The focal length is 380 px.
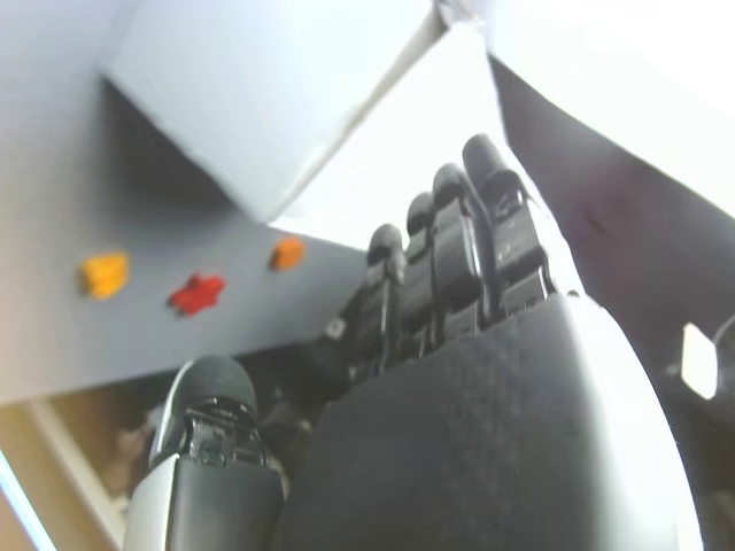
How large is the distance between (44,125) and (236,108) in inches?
5.55

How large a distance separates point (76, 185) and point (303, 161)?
208 millimetres

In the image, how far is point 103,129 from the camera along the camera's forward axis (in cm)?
26.0

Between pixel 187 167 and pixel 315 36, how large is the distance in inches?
8.11

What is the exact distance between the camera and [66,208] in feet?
0.92

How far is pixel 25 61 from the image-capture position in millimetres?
203

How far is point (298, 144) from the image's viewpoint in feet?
0.61

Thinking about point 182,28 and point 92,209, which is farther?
point 92,209

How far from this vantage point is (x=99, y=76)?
0.772 ft

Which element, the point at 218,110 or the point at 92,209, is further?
the point at 92,209

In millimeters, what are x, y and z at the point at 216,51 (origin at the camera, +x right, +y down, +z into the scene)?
(-96, -132, 204)

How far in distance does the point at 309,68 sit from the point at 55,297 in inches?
12.39

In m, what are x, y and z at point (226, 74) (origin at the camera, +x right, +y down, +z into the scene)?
(-0.089, -0.117, 0.201)

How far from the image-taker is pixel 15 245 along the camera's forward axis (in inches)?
10.64

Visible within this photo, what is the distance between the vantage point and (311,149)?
0.18 m

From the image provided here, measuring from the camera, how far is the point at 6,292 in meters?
0.29

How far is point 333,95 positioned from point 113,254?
28.1 centimetres

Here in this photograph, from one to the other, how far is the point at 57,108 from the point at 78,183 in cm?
5.9

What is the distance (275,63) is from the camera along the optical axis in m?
0.19

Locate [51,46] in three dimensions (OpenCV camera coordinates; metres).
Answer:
(-0.194, -0.140, 0.207)
